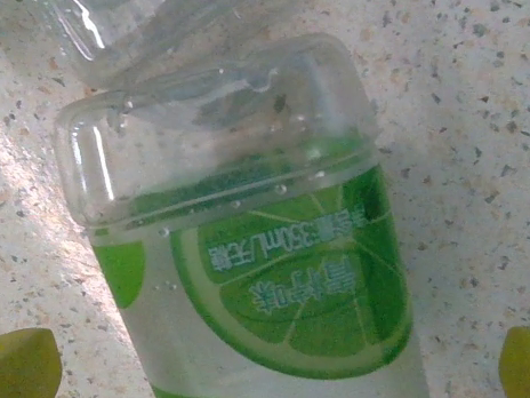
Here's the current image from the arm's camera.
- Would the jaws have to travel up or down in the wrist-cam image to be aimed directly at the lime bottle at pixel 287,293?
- up
